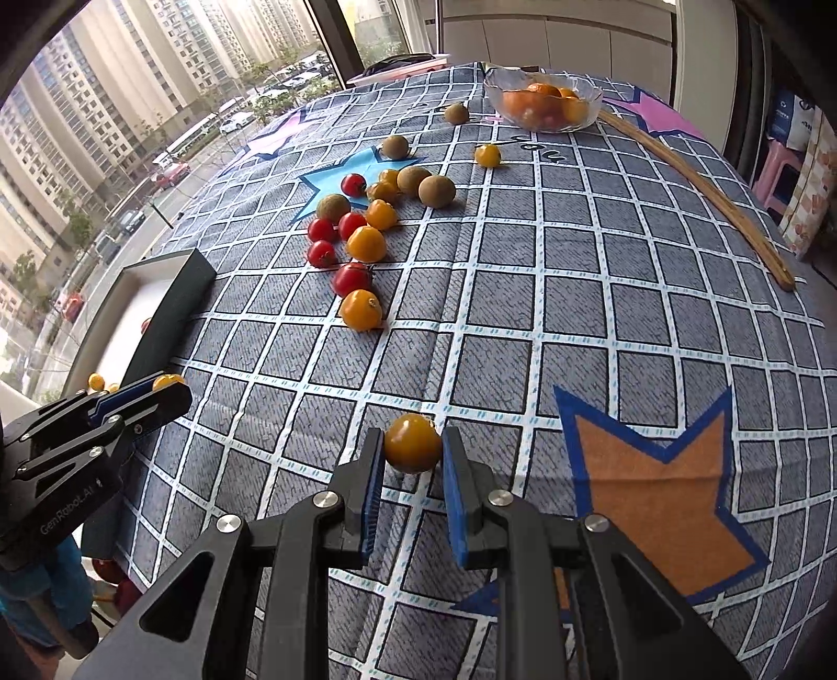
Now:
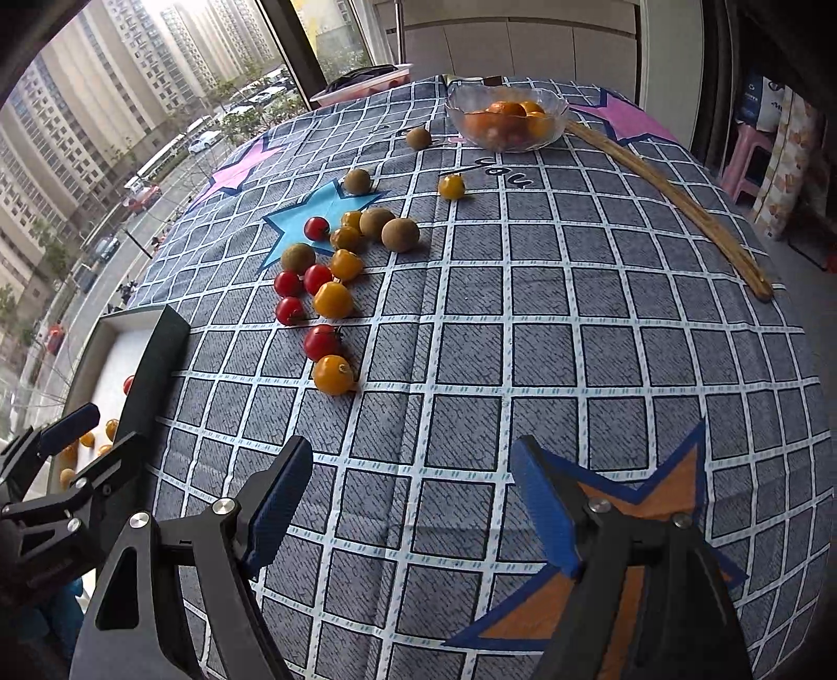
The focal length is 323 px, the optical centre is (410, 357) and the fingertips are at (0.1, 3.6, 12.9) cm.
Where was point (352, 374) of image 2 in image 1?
[380, 311]
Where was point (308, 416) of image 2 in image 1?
[331, 352]
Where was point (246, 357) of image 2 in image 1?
[272, 298]
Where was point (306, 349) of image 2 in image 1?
[335, 287]
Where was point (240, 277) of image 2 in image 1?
[272, 228]
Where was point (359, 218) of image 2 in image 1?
[397, 176]
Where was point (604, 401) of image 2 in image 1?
[633, 356]
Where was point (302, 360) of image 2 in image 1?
[329, 300]
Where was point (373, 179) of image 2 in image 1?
[410, 147]
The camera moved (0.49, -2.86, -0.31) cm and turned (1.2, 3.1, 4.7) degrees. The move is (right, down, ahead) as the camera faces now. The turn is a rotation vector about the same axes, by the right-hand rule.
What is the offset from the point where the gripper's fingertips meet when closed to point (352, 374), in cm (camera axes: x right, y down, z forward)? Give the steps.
Same point in image 1: (380, 311)
Lens distortion: small
With the camera's turn undone = (380, 311) rotated by (-1.2, -3.1, -4.7) degrees = (359, 321)
Shift in y = 321 − 374 = -53 px
Pixels from centre = 321 − 357 = -36 px
Depth = (focal length × move down − pixels from centre × move ahead) / shift = (323 × (-2.86) − (-36) × (-0.31)) / (-53) = (-923.78 − 11.16) / (-53) = -934.94 / (-53) = 17.6 cm
Right of the camera = (x − centre x) × depth / focal length = (352 − 410) × 17.6 / 323 = -3.2 cm
Down from the camera = (y − centre y) × depth / focal length = (374 − 357) × 17.6 / 323 = 0.9 cm
Offset = (right, down, depth) − fingertips = (-3.2, 0.9, 17.6) − (0.1, 3.6, 12.9) = (-3.3, -2.7, 4.7) cm
If I closed now, would that point be between the fingertips? no
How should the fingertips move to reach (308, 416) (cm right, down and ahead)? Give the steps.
Same point in image 1: (331, 352)
Lens distortion: small
With the camera's turn undone = (331, 352) rotated by (-1.2, -3.1, -4.7) degrees = (312, 366)
Shift in y = 366 − 416 = -50 px
Pixels from centre = 366 − 357 = 9 px
Depth = (focal length × move down − pixels from centre × move ahead) / shift = (323 × (-2.86) − 9 × (-0.31)) / (-50) = (-923.78 − (-2.79)) / (-50) = -920.99 / (-50) = 18.4 cm
Right of the camera ≈ -6.1 cm
Down from the camera ≈ 3.5 cm
Offset = (right, down, depth) − fingertips = (-6.1, 3.5, 18.4) − (0.1, 3.6, 12.9) = (-6.2, -0.1, 5.5) cm
If I closed now, would that point be between the fingertips? no
